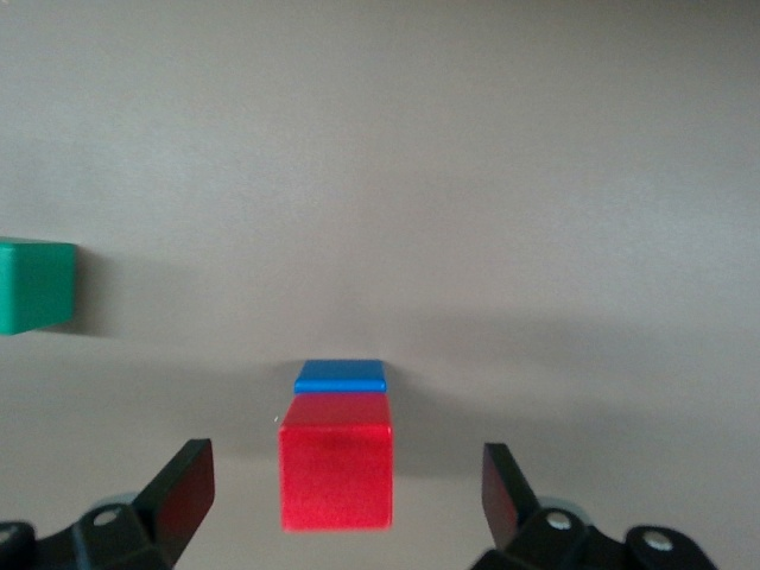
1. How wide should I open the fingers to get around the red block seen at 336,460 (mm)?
About 50 millimetres.
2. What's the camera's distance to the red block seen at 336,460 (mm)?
About 202 millimetres.
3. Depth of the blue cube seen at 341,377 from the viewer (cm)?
About 26 centimetres.
